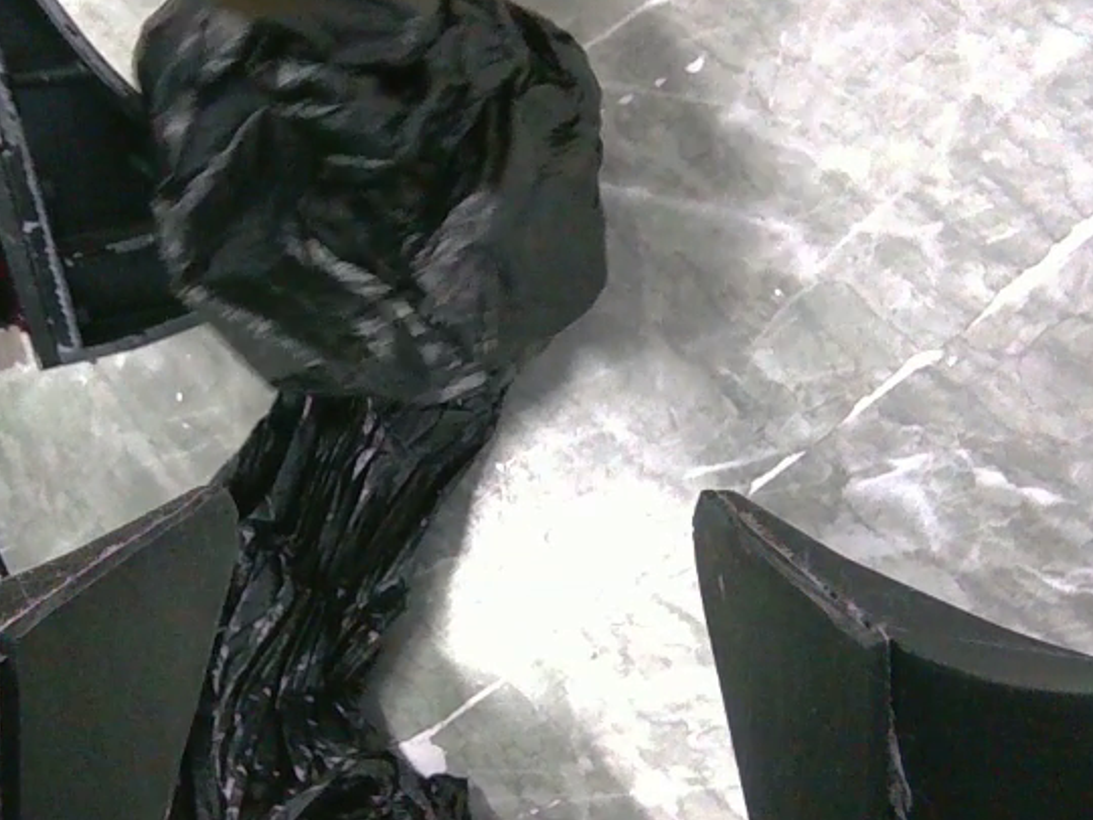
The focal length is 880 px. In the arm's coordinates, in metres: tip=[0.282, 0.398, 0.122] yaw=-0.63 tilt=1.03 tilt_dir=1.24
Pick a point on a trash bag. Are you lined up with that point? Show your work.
Trash bag: at (377, 104)
Going straight down, the gripper lands at: (652, 496)
Error right in the image ≈ -0.019 m
Error up in the image ≈ 0.075 m
Image right, in the arm's axes = (cos(yaw), sin(yaw)) = (cos(-0.63), sin(-0.63)) = (0.808, -0.589)
Image up, in the arm's axes = (-sin(yaw), cos(yaw)) = (0.589, 0.808)
Move = error right × image right + error up × image up = -0.019 × (0.808, -0.589) + 0.075 × (0.589, 0.808) = (0.029, 0.072) m
Goal = tip + move = (0.282, 0.398) + (0.029, 0.072) = (0.311, 0.470) m
Length of the move = √(0.029² + 0.072²) = 0.078 m
Lined up (within 0.02 m)? 0.078 ≥ 0.02, so no
